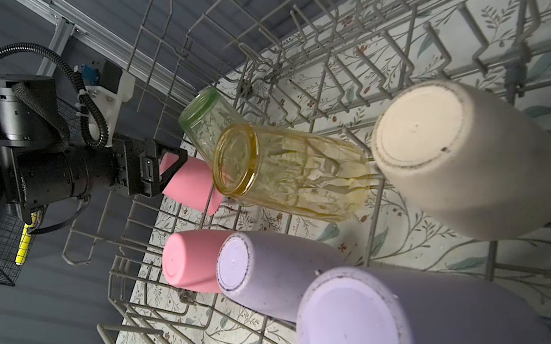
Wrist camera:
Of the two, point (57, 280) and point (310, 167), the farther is point (57, 280).
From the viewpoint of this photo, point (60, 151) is 30.0 cm away.
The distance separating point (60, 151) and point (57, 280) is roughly 54.9 cm.
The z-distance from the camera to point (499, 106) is 17.7 cm.
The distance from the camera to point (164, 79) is 90.0 cm.
